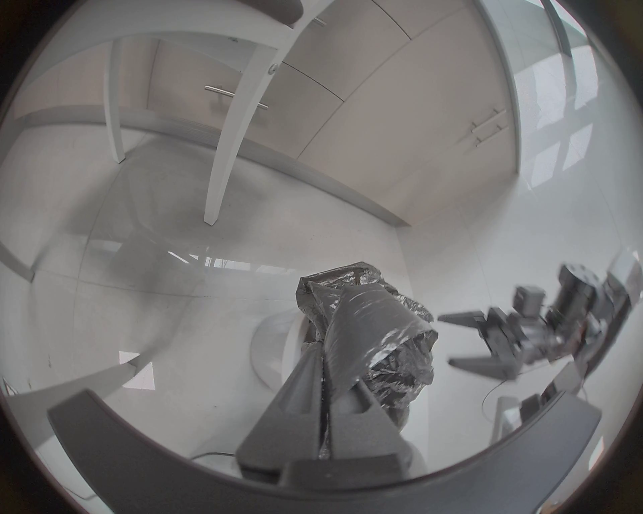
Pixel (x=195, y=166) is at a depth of 39.0 cm.
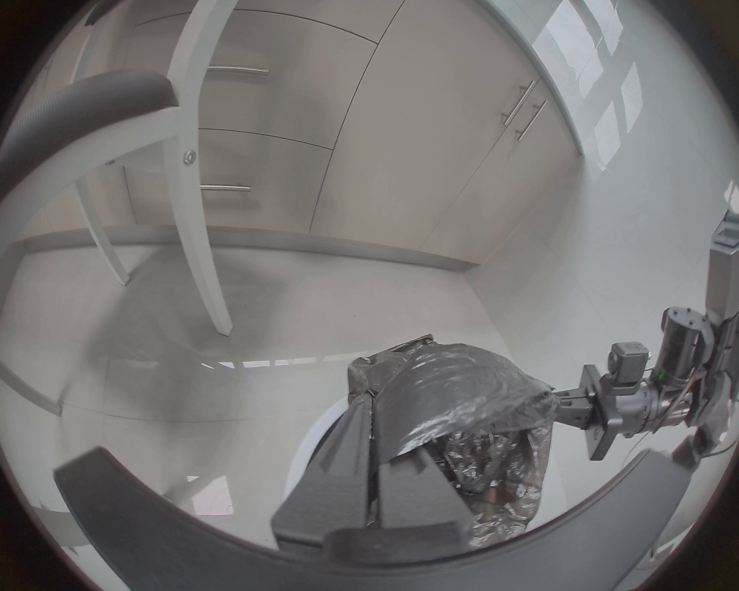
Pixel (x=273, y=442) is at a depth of 29.1 cm.
